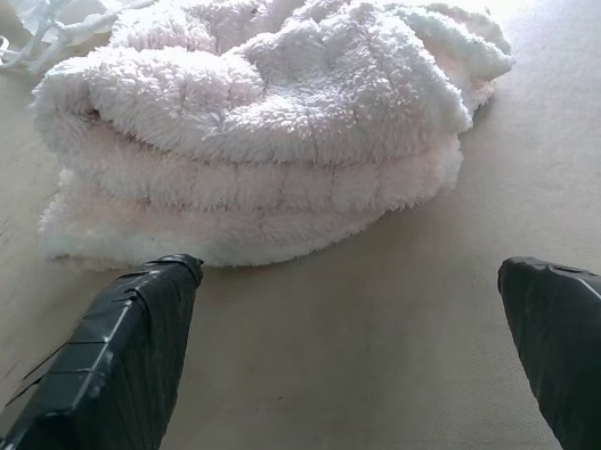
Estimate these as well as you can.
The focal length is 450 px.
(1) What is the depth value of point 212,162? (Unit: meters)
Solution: 0.116 m.
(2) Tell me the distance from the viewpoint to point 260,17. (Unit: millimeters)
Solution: 154 mm.
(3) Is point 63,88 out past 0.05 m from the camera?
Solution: Yes.
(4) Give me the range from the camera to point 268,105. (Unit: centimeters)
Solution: 11.7 cm.
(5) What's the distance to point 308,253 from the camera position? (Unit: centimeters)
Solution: 12.4 cm.
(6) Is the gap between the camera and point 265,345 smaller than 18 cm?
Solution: Yes.
